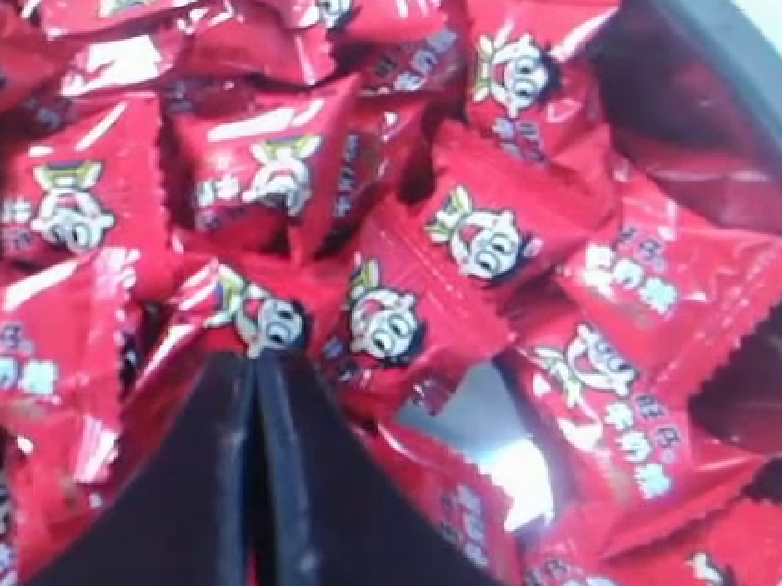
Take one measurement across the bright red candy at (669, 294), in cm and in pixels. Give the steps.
Physical span ≈ 2.4 cm
Edge pixels: (634, 361), (709, 221)
Span in pixels = √((709 - 634)² + (361 - 221)²) = 159 px
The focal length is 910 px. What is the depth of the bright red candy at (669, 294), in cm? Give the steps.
Depth = focal length · physical span / span in pixels = 910 · 2.4 / 159 = 13.7 cm
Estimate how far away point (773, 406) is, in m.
0.138
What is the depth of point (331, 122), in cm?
13.2
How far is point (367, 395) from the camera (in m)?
0.141
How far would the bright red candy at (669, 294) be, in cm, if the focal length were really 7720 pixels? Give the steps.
Depth = focal length · physical span / span in pixels = 7720 · 2.4 / 159 = 116.5 cm
